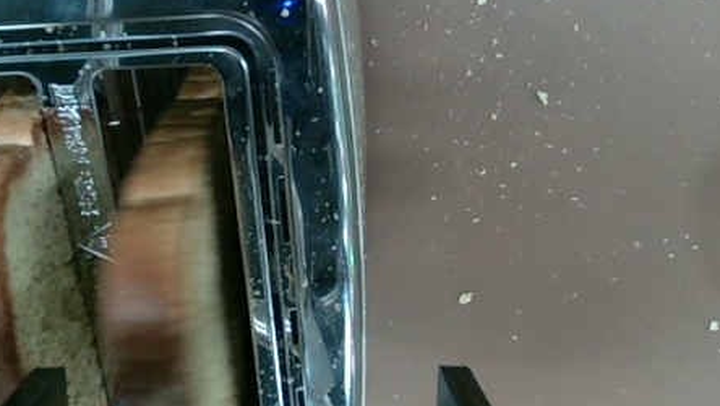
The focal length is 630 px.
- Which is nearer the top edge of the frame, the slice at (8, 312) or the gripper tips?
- The slice at (8, 312) is nearer the top of the frame than the gripper tips.
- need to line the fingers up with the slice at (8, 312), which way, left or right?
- For the slice at (8, 312), it's left.
